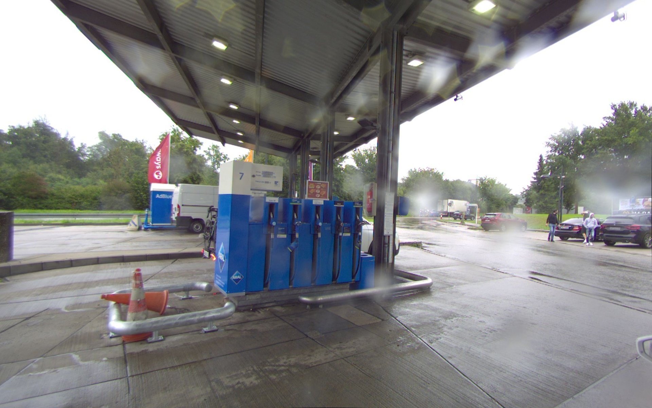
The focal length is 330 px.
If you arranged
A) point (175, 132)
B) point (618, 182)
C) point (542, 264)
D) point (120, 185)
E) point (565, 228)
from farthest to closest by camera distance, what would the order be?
point (618, 182), point (175, 132), point (120, 185), point (565, 228), point (542, 264)

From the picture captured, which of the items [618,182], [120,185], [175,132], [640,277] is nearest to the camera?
[640,277]

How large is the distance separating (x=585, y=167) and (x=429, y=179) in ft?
109

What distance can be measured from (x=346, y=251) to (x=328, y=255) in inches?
14.2

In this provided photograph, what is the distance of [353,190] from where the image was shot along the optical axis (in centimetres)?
6023

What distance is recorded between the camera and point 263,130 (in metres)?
19.6

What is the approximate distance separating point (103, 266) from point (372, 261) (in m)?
5.99

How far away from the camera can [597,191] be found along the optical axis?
179ft

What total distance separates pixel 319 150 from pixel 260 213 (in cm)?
759

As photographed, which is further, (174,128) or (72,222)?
(174,128)

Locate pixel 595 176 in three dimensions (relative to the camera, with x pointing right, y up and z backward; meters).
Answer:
(37.67, 4.02, -47.17)

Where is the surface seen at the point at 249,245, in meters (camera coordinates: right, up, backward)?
(-1.13, -0.54, -4.75)

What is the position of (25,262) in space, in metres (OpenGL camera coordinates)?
(-6.40, -1.14, -7.06)

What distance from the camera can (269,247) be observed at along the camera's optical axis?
4.92m

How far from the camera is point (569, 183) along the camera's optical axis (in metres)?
52.4

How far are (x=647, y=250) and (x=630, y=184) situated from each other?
138 feet

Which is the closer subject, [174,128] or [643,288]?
[643,288]

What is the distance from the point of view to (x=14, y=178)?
34.4 metres

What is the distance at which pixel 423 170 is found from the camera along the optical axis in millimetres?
74929

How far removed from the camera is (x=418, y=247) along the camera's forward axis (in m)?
12.1

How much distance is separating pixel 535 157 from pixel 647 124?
11.9 m

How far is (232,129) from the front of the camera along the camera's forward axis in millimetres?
20973

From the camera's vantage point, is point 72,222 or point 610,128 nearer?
point 72,222
